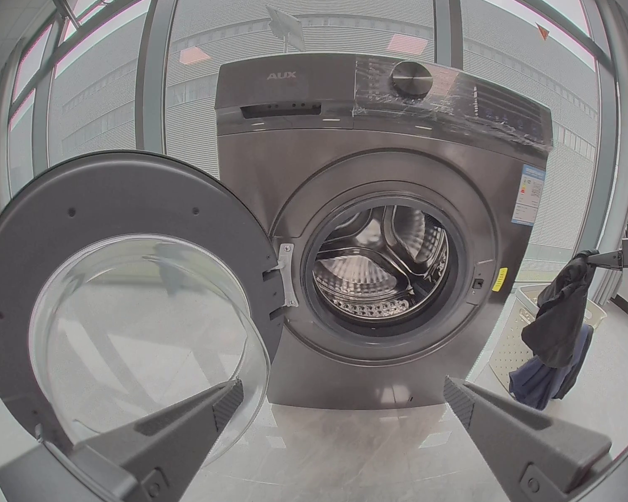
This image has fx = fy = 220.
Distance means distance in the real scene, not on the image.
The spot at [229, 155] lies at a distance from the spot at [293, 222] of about 6 inches.
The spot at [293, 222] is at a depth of 14 inches.
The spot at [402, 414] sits 21 inches from the camera.
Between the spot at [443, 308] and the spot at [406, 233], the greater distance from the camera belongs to the spot at [406, 233].
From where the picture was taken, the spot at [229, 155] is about 13 inches away.
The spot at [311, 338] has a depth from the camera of 18 inches.
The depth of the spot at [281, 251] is 15 inches.
